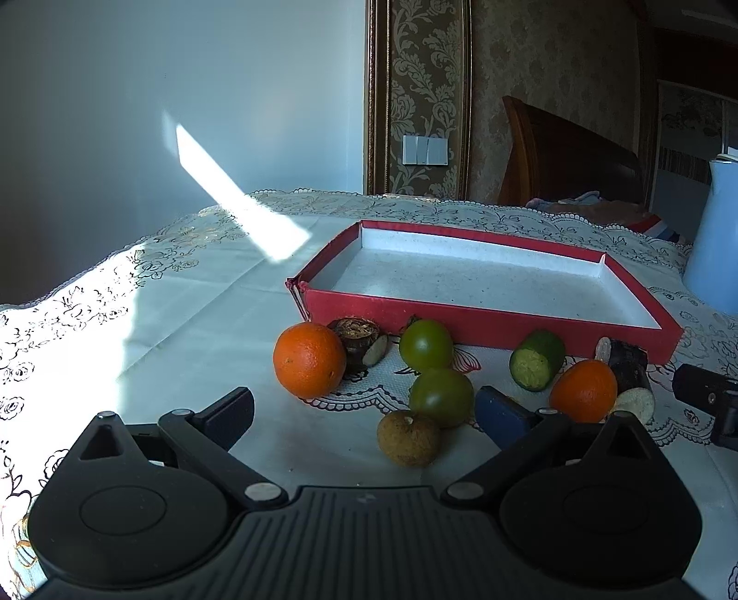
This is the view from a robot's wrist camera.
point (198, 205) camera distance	806 mm
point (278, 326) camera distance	257 mm
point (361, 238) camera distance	401 mm
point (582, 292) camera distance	319 mm
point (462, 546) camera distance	45 mm
